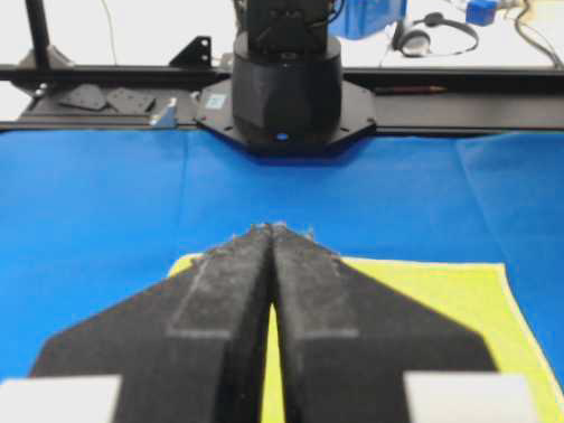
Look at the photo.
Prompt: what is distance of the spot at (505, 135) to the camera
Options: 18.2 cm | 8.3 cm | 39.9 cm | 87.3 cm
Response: 87.3 cm

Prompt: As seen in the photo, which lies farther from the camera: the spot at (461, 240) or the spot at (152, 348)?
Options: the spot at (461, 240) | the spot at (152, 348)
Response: the spot at (461, 240)

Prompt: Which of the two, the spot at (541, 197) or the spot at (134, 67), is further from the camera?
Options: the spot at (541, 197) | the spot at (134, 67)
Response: the spot at (134, 67)

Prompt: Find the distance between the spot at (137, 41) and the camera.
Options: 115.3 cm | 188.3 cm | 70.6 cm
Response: 115.3 cm

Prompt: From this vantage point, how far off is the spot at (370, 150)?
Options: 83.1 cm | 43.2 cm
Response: 83.1 cm

